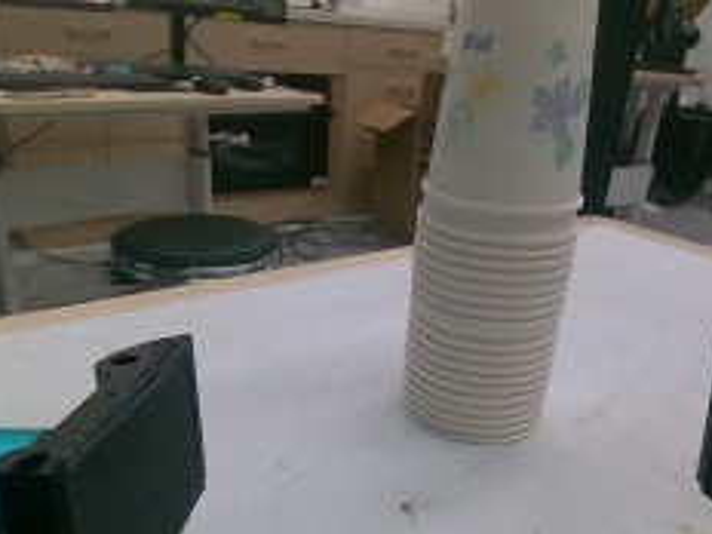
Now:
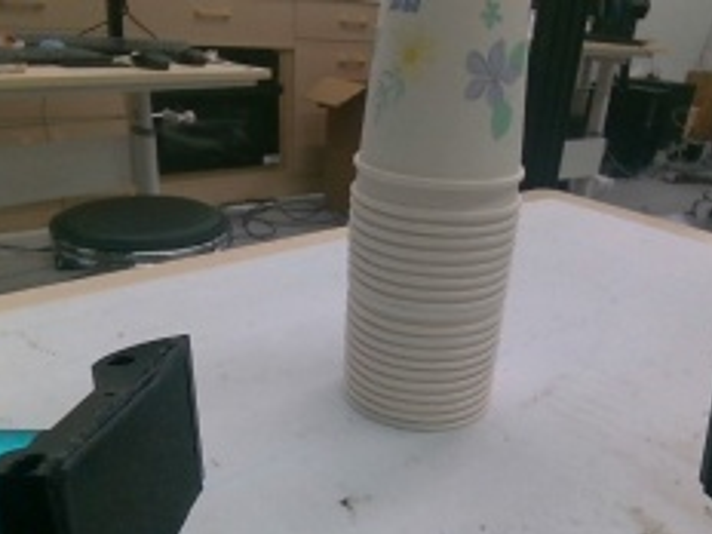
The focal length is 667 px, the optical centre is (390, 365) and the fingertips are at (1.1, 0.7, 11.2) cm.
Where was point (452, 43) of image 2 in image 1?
[521, 80]
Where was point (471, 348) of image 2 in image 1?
[526, 366]
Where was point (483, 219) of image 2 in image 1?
[543, 243]
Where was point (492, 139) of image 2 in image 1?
[555, 169]
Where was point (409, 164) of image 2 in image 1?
[475, 190]
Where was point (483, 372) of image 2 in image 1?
[538, 389]
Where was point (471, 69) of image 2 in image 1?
[537, 103]
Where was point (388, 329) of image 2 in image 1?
[448, 346]
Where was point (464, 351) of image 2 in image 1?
[520, 369]
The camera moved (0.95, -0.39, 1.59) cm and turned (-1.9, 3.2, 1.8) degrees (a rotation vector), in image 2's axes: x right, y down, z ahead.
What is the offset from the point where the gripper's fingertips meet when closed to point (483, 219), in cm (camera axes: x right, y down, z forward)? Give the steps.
In image 1: (543, 243)
Lens distortion: small
With the camera's turn undone = (543, 243) rotated by (1.9, -3.2, -1.8) degrees = (501, 217)
Parallax in x = 501 - 483 = 18 px
Pixels from centre = 501 - 390 = 111 px
Depth = (focal length × move right - pixels from centre × move ahead) / parallax = (667 × 0.95 - 111 × 1.59) / 18 = (633.65 - 176.49) / 18 = 457.16 / 18 = 25.4 cm
Right of the camera = (x - centre x) × depth / focal length = (483 - 390) × 25.4 / 667 = 3.5 cm
Down from the camera = (y - centre y) × depth / focal length = (219 - 365) × 25.4 / 667 = -5.6 cm
From the fingertips = (right, down, depth) - fingertips = (3.5, -5.6, 25.4) - (1.1, 0.7, 11.2) = (2.4, -6.3, 14.2) cm
Between the fingers? no
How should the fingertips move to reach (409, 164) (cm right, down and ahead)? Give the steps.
In image 1: (475, 190)
Lens distortion: small
With the camera's turn undone = (475, 190) rotated by (1.9, -3.2, -1.8) degrees = (432, 165)
Parallax in x = 432 - 409 = 23 px
Pixels from centre = 432 - 390 = 42 px
Depth = (focal length × move right - pixels from centre × move ahead) / parallax = (667 × 0.95 - 42 × 1.59) / 23 = (633.65 - 66.78) / 23 = 566.87 / 23 = 24.6 cm
Right of the camera = (x - centre x) × depth / focal length = (409 - 390) × 24.6 / 667 = 0.7 cm
Down from the camera = (y - centre y) × depth / focal length = (164 - 365) × 24.6 / 667 = -7.4 cm
From the fingertips = (right, down, depth) - fingertips = (0.7, -7.4, 24.6) - (1.1, 0.7, 11.2) = (-0.4, -8.1, 13.4) cm
Between the fingers? no
